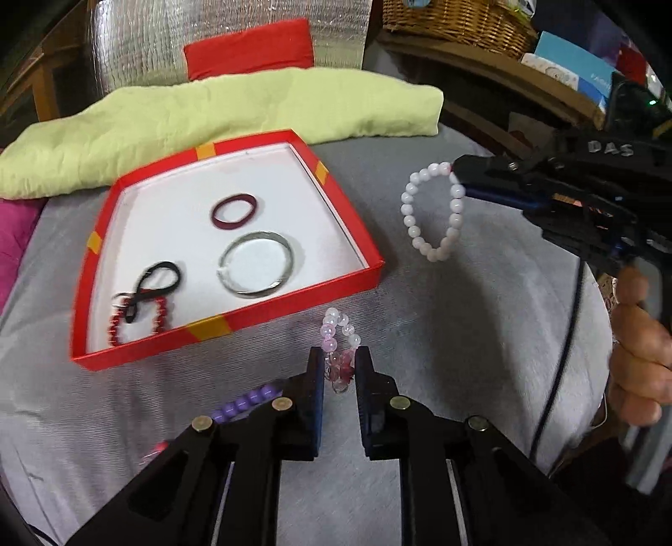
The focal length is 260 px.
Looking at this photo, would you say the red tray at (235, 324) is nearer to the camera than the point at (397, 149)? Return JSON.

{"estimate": true}

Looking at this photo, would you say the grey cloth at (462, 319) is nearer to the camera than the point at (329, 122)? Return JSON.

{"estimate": true}

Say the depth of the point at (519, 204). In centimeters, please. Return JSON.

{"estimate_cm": 11.8}

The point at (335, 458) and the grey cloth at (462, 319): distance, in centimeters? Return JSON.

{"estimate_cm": 14.5}

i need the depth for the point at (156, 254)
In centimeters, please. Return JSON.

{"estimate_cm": 20.2}

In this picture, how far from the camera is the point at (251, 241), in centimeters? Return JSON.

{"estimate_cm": 21.5}

